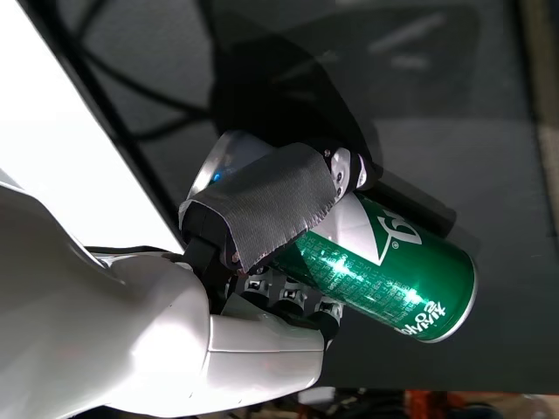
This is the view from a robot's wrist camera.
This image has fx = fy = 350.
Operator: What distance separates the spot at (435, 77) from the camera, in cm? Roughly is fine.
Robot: 14
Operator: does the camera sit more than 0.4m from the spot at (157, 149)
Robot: No.
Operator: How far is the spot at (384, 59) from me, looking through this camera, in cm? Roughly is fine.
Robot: 14
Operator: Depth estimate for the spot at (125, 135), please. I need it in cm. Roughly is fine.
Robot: 19
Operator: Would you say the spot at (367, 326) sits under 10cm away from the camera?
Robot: No.
